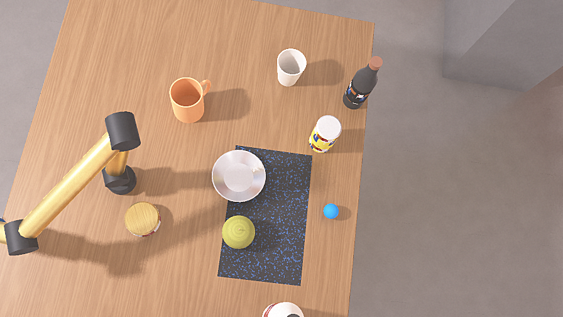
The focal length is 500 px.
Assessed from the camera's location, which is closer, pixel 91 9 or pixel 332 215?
pixel 332 215

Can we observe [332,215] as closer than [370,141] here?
Yes

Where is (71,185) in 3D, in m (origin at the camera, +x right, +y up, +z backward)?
(-0.416, -0.054, -0.992)

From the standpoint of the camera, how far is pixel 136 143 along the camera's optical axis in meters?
0.984

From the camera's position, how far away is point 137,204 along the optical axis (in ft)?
4.066

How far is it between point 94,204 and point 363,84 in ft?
2.444

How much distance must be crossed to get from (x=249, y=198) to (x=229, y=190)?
6.0cm

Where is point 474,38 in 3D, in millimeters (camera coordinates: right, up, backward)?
(825, 513, -2146)

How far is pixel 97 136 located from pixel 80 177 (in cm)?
34.9

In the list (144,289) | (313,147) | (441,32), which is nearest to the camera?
(144,289)

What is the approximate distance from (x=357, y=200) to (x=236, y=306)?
416 mm

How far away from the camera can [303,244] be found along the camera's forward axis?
1.292 m

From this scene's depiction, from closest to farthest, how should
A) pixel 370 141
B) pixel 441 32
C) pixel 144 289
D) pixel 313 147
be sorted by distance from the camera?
pixel 144 289, pixel 313 147, pixel 370 141, pixel 441 32

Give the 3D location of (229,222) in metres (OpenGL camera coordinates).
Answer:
(-0.126, -0.156, -1.222)

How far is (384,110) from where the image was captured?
236.5 centimetres

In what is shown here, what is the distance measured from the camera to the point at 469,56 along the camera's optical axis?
224.0cm

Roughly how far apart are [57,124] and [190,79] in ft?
1.227

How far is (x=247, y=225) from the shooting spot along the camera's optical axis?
4.002ft

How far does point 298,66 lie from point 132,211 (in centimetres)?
58.5

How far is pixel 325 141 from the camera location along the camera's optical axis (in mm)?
1270

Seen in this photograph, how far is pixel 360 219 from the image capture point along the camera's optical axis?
220.1 centimetres

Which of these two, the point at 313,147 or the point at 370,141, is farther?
the point at 370,141

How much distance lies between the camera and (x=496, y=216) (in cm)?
227.5
